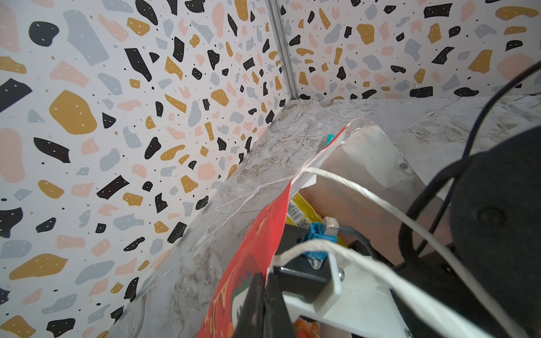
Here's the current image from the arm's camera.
[request] What's the straight distance from the surface at (413, 92) over to the surface at (291, 22) (centimetres)? Tell me briefly.
[reply] They're about 43.9 cm apart.
[request] What's the straight distance from the surface at (204, 225) over to the surface at (155, 205) (centimetres)? Tell me briefly.
[reply] They're about 12.7 cm apart.
[request] What's the straight distance from the surface at (91, 99) over to the surface at (44, 204) (centimetres)? Tell me briefly.
[reply] They're about 18.4 cm apart.
[request] Which one is closer to the lens, the surface at (91, 99) or the surface at (277, 25), in this image? Tell me briefly.
[reply] It looks like the surface at (91, 99) is nearer.
